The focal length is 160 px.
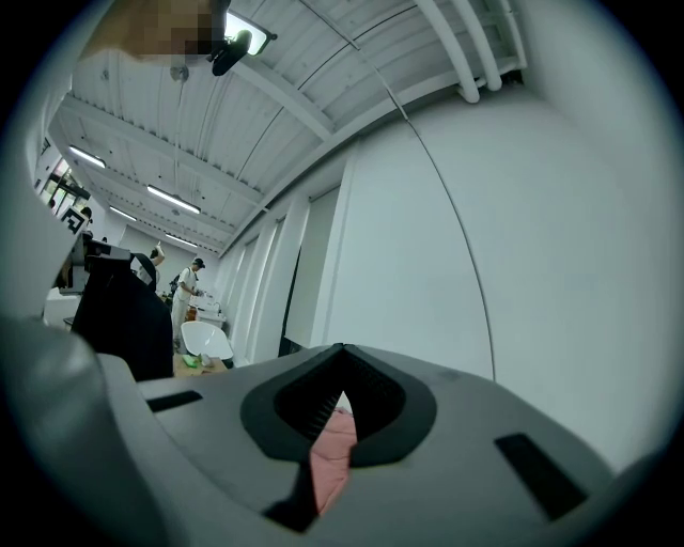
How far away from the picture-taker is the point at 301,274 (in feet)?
5.232

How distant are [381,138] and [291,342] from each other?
2.086 m

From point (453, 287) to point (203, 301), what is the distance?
479.6 cm

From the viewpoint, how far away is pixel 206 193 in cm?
244.2

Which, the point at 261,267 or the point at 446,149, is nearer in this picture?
the point at 446,149

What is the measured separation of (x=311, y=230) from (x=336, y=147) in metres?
0.944

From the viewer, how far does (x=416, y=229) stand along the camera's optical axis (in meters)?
0.655

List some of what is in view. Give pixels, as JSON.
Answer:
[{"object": "pink cushion", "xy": [332, 454]}]

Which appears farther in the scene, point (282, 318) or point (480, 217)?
point (282, 318)

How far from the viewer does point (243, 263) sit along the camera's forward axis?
11.171ft

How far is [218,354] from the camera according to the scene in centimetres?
160.8

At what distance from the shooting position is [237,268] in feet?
11.934

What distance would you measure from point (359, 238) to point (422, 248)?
361mm

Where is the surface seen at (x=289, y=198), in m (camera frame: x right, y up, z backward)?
(-0.728, 0.912, -1.971)

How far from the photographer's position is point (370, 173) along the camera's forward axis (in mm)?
1009

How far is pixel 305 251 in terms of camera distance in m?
1.678

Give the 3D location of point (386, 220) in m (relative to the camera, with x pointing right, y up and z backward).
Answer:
(0.211, 0.237, -0.786)

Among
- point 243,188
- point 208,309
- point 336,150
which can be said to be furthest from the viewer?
point 208,309
